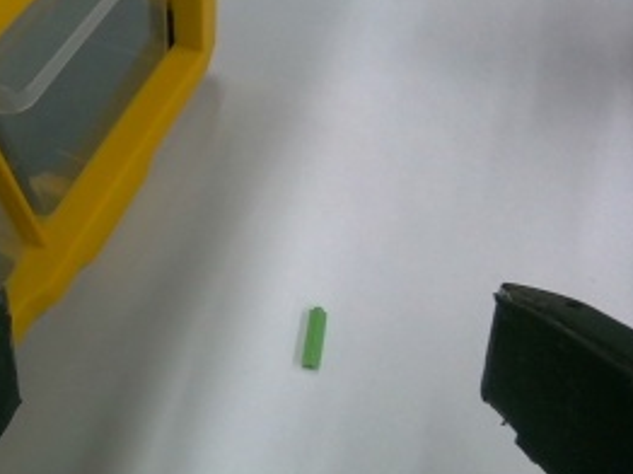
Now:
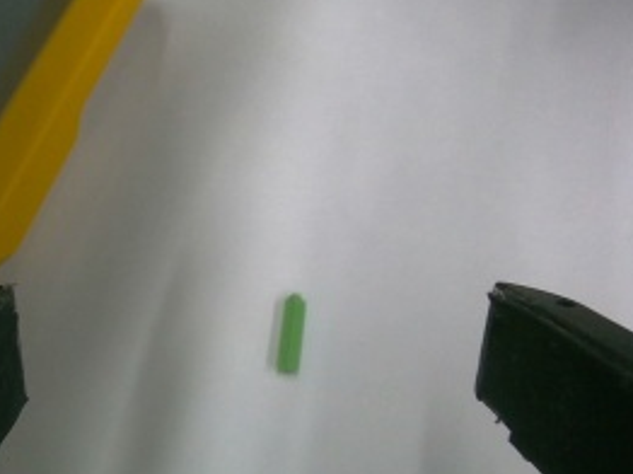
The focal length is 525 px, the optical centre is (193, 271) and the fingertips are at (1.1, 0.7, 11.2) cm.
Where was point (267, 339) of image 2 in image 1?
[294, 343]
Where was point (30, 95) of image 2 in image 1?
[114, 140]
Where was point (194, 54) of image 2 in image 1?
[243, 118]
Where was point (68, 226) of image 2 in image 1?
[136, 243]
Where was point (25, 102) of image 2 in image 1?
[110, 145]
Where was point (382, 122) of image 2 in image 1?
[392, 177]
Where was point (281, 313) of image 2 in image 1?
[306, 322]
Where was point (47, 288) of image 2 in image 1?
[118, 290]
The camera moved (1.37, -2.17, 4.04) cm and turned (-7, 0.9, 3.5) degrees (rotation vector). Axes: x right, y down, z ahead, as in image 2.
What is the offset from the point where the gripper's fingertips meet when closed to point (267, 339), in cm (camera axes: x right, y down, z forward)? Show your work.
Match in image 1: (294, 343)
Lens distortion: small
With the camera's turn undone = (294, 343) rotated by (7, -0.9, -3.5) degrees = (287, 272)
Disparity in y = 272 - 339 = -67 px
Pixels from centre = 272 - 271 = 1 px
Depth = (focal length · move down - pixels from centre · move ahead) / disparity = (525 · (-2.17) - 1 · 4.04) / (-67) = (-1139.25 - 4.04) / (-67) = -1143.29 / (-67) = 17.1 cm
Right of the camera = (x - centre x) · depth / focal length = (267 - 193) · 17.1 / 525 = 2.4 cm
Down from the camera = (y - centre y) · depth / focal length = (339 - 271) · 17.1 / 525 = 2.2 cm
From the fingertips = (right, down, depth) - fingertips = (2.4, 2.2, 17.1) - (1.1, 0.7, 11.2) = (1.3, 1.5, 5.9) cm
Between the fingers? no
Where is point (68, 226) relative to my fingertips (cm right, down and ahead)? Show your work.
Match in image 1: (136, 243)
Lens distortion: small
With the camera's turn undone = (136, 243) rotated by (7, -0.9, -3.5) degrees = (123, 182)
Disparity in x = 123 - 68 = 55 px
Pixels from centre = 123 - 193 = -70 px
Depth = (focal length · move right - pixels from centre · move ahead) / disparity = (525 · 1.37 - (-70) · 4.04) / 55 = (719.25 - (-282.8)) / 55 = 1002.05 / 55 = 18.2 cm
Right of the camera = (x - centre x) · depth / focal length = (68 - 193) · 18.2 / 525 = -4.3 cm
Down from the camera = (y - centre y) · depth / focal length = (226 - 271) · 18.2 / 525 = -1.6 cm
From the fingertips = (right, down, depth) - fingertips = (-4.3, -1.6, 18.2) - (1.1, 0.7, 11.2) = (-5.4, -2.3, 7.0) cm
Between the fingers? no
